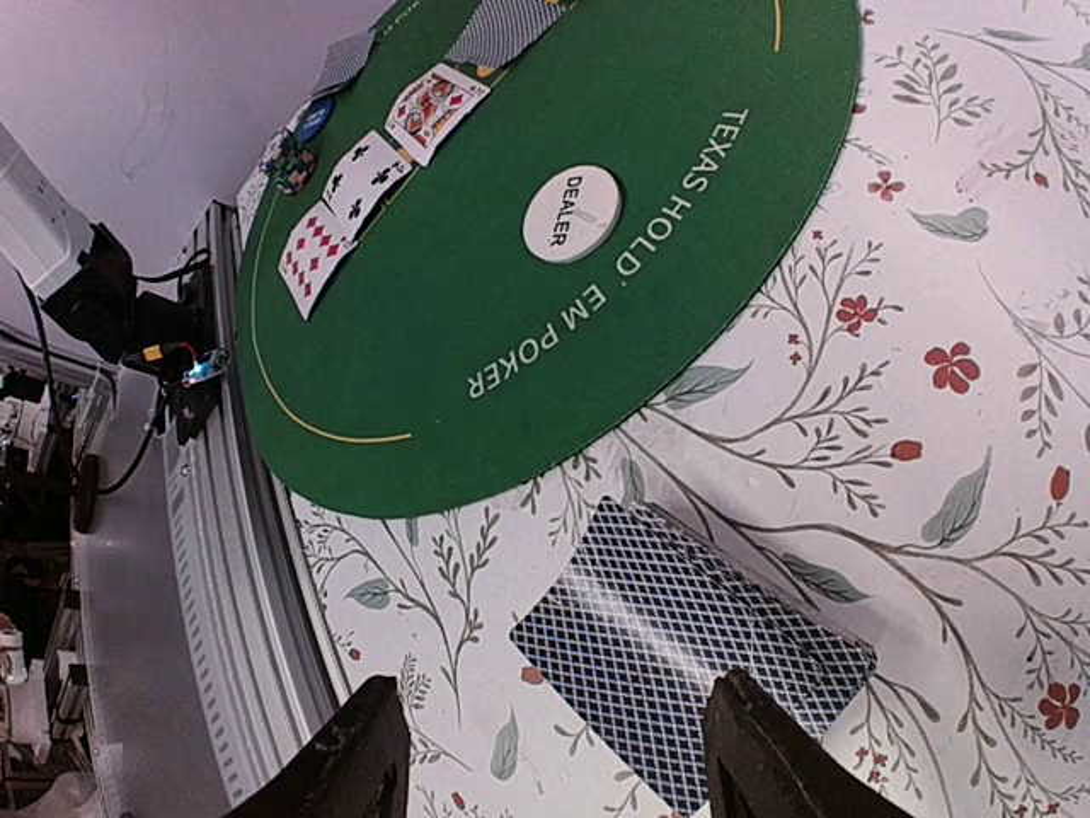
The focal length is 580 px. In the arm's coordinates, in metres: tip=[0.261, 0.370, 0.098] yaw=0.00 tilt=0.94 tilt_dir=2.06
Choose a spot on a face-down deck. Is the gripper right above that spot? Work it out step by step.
Face-down deck: at (690, 655)
Going straight down, the gripper lands at: (686, 665)
Error right in the image ≈ 0.001 m
Error up in the image ≈ 0.003 m
Image right, in the arm's axes = (cos(yaw), sin(yaw)) = (cos(0.00), sin(0.00)) = (1.000, 0.000)
Image up, in the arm's axes = (-sin(yaw), cos(yaw)) = (0.000, 1.000)
Move = error right × image right + error up × image up = 0.001 × (1.000, 0.000) + 0.003 × (0.000, 1.000) = (0.001, 0.003) m
New position = tip + move = (0.261, 0.370) + (0.001, 0.003) = (0.262, 0.373) m
Length of the move = √(0.001² + 0.003²) = 0.003 m
Lined up (within 0.02 m)? 0.003 < 0.02, so yes
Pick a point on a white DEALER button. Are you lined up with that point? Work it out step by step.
White DEALER button: at (571, 212)
Going straight down, the gripper lands at: (686, 665)
Error right in the image ≈ -0.039 m
Error up in the image ≈ 0.175 m
Image right, in the arm's axes = (cos(yaw), sin(yaw)) = (cos(0.00), sin(0.00)) = (1.000, 0.000)
Image up, in the arm's axes = (-sin(yaw), cos(yaw)) = (0.000, 1.000)
Move = error right × image right + error up × image up = -0.039 × (1.000, 0.000) + 0.175 × (0.000, 1.000) = (-0.039, 0.175) m
New position = tip + move = (0.261, 0.370) + (-0.039, 0.175) = (0.222, 0.545) m
Length of the move = √((-0.039)² + 0.175²) = 0.179 m
Lined up (within 0.02 m)? 0.179 ≥ 0.02, so no
